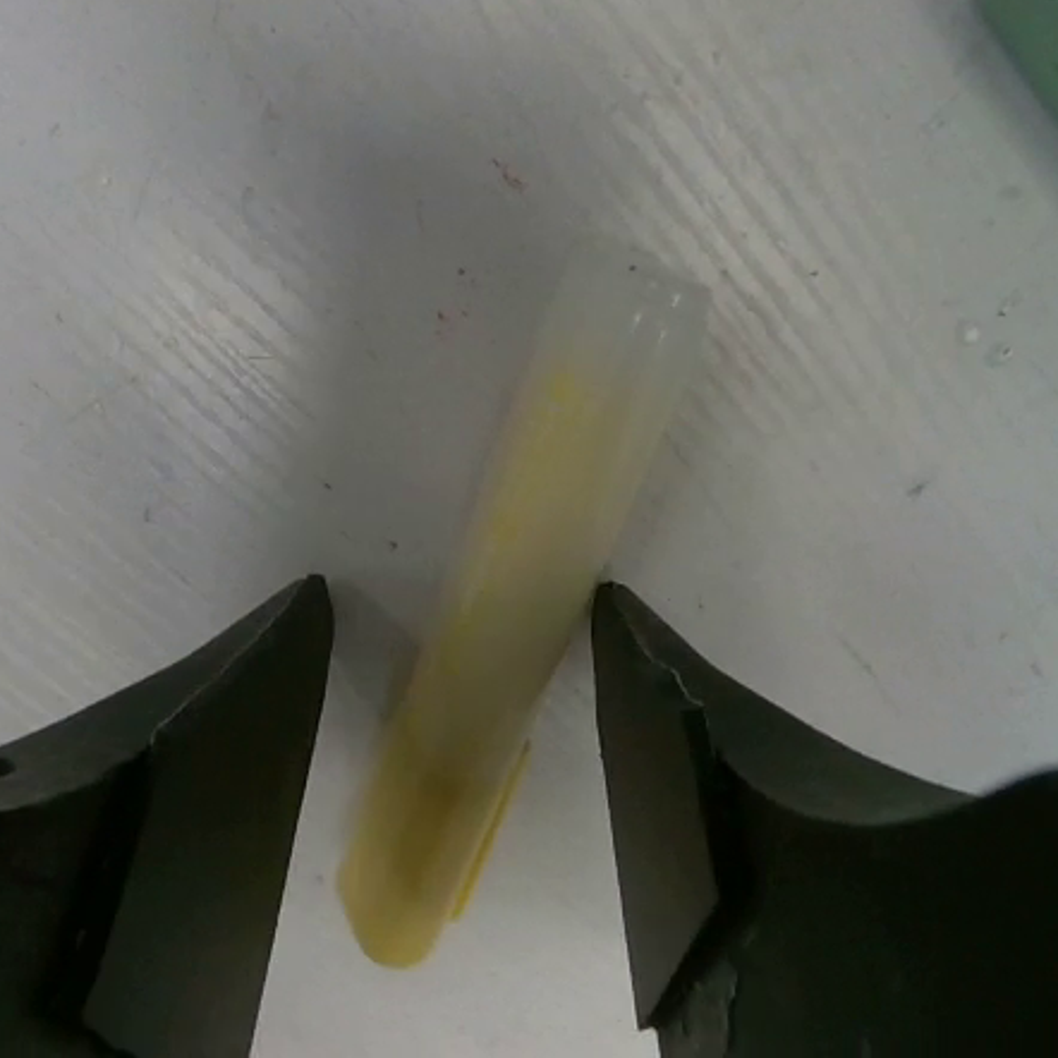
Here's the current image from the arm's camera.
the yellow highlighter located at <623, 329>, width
2.0cm
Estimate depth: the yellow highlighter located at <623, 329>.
13.3cm
